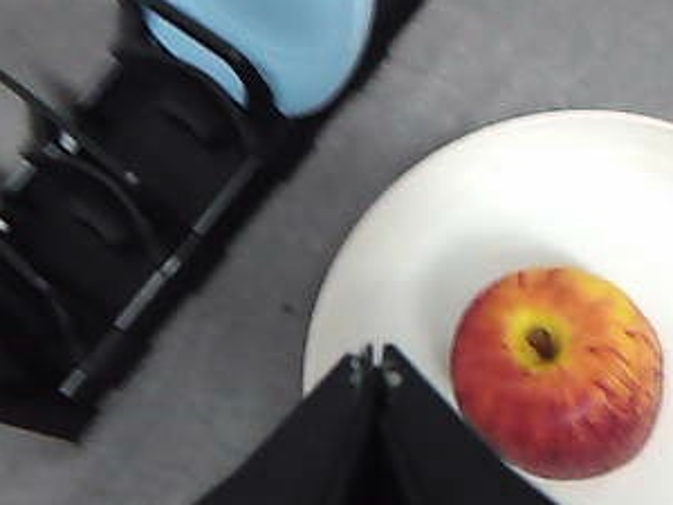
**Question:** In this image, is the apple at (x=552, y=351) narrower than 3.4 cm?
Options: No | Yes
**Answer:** No

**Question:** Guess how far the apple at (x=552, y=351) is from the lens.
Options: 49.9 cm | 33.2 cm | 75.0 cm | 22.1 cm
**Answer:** 33.2 cm

